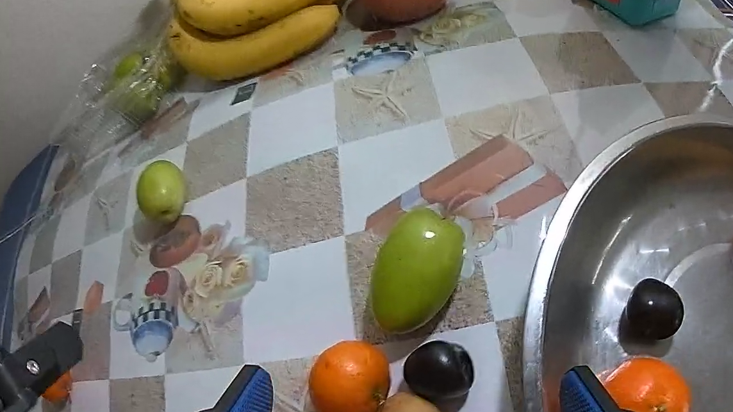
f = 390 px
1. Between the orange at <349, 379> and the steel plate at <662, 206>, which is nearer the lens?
The closer one is the orange.
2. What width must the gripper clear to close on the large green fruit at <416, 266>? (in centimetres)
Something like 3.5 cm.
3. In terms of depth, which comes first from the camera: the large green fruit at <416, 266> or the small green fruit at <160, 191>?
I'd say the large green fruit.
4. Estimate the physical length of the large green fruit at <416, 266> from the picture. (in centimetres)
Looks like 5.3 cm.
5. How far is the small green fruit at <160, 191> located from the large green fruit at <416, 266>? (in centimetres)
Straight line: 19.0 cm.
